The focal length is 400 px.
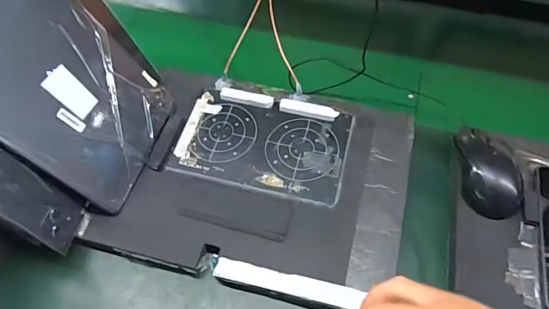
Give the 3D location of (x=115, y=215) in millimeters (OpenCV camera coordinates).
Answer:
(-180, 69, 449)

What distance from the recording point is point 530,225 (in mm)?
429

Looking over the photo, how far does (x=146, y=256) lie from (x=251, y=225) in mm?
119

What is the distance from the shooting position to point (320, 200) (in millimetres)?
455

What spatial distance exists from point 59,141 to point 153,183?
11.2cm

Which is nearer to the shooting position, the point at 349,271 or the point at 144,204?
the point at 349,271

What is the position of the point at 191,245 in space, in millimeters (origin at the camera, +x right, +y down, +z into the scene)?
(-91, 100, 435)

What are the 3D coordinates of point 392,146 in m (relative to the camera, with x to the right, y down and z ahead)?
(0.146, -0.009, 0.491)

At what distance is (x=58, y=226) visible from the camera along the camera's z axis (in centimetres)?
42.5

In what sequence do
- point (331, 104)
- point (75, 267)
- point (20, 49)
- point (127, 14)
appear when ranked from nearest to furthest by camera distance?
point (20, 49)
point (75, 267)
point (331, 104)
point (127, 14)

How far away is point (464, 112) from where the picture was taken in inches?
21.65

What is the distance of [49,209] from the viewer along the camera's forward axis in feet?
1.37

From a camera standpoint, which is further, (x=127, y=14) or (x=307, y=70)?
(x=127, y=14)

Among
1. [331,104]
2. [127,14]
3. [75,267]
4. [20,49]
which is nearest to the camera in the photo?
[20,49]

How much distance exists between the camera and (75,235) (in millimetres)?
441

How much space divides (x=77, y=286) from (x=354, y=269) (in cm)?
30.1

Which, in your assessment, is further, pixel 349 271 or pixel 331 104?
pixel 331 104

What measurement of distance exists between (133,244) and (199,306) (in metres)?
0.10

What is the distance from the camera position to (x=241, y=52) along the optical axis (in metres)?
0.62

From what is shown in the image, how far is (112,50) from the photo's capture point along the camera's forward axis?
1.480 feet

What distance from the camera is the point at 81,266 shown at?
1.459 feet

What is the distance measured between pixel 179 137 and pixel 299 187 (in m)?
0.17

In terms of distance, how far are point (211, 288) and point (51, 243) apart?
175 mm
